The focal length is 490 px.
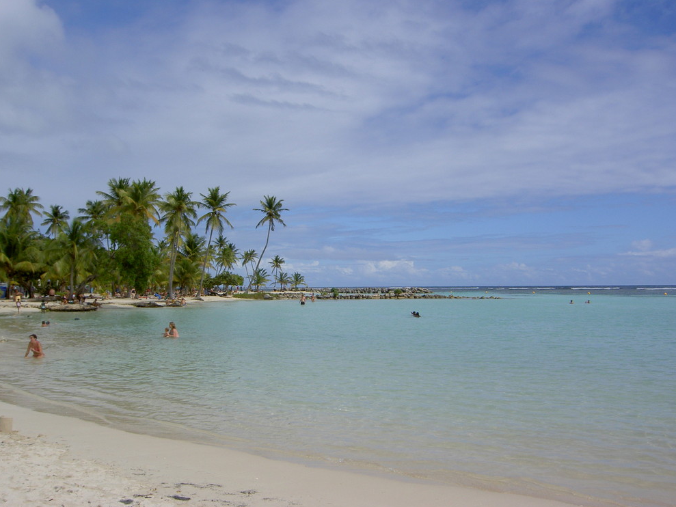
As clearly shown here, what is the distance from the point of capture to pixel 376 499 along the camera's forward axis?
439cm

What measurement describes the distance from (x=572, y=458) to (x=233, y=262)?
69157 millimetres

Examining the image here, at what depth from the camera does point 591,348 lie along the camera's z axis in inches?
649

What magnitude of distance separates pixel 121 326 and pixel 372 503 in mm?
23319

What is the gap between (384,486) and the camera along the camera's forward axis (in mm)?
4803

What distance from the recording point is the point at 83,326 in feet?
79.0

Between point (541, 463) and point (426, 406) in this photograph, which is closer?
point (541, 463)

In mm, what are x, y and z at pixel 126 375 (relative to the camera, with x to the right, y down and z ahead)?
(-4908, 2829, 11366)

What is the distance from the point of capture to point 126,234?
3754 cm

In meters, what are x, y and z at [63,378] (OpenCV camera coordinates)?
(-6.12, 2.80, 10.94)

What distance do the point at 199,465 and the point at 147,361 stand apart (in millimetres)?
9135

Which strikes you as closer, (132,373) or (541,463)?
(541,463)

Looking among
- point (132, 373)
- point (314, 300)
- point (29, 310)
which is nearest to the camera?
point (132, 373)

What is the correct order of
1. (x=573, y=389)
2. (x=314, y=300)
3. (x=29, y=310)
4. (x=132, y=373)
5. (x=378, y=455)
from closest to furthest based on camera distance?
(x=378, y=455) < (x=573, y=389) < (x=132, y=373) < (x=29, y=310) < (x=314, y=300)

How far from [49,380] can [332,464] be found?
8122mm

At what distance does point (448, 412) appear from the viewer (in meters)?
7.95

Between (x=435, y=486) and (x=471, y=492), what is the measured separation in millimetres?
346

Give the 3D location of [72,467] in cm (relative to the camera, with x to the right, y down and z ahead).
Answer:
(-258, 208, 477)

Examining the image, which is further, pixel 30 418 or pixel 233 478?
pixel 30 418

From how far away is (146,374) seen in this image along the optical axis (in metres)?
11.6

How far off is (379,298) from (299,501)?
72.9 meters

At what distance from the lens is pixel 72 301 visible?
37486 millimetres

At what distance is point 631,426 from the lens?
7106 mm
